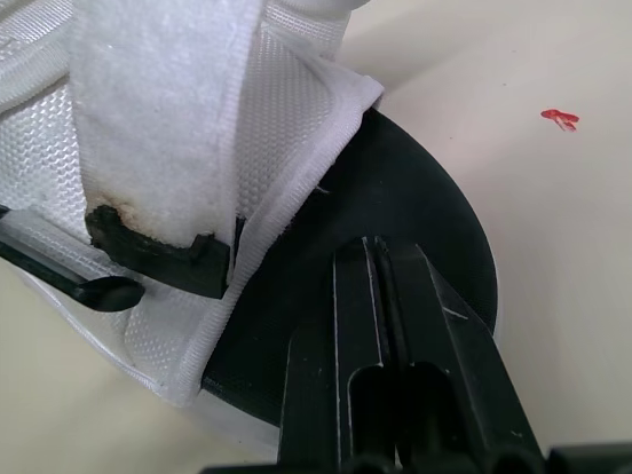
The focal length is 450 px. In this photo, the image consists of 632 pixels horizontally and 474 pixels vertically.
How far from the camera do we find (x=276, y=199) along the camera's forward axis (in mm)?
83

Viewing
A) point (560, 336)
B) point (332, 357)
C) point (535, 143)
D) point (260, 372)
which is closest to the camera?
point (332, 357)

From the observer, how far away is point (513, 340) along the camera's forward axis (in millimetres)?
106

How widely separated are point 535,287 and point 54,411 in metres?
0.119

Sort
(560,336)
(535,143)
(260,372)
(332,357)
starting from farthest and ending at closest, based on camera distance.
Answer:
1. (535,143)
2. (560,336)
3. (260,372)
4. (332,357)

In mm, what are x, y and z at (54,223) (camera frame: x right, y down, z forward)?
(-45, -2, 79)

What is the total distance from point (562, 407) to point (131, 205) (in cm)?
9.8

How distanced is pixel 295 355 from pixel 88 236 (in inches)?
1.59

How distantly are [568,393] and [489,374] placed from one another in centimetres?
5.4

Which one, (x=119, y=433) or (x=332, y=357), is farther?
(x=119, y=433)

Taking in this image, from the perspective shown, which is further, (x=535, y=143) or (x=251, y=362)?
(x=535, y=143)

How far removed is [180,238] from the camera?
6.8cm

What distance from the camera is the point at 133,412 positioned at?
0.101 m

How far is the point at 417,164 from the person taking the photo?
11.4 centimetres

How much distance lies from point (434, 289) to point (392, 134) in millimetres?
61

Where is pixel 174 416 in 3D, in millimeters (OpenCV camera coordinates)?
(-30, 39, 99)

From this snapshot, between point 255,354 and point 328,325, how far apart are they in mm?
23

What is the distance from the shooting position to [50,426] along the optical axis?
101 mm

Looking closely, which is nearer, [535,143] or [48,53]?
[48,53]

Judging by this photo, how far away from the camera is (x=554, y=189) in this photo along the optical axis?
137 millimetres

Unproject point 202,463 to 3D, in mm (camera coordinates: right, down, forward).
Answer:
(-23, 46, 93)

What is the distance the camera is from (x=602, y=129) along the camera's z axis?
15.5 centimetres

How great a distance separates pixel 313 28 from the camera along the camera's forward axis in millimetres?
125
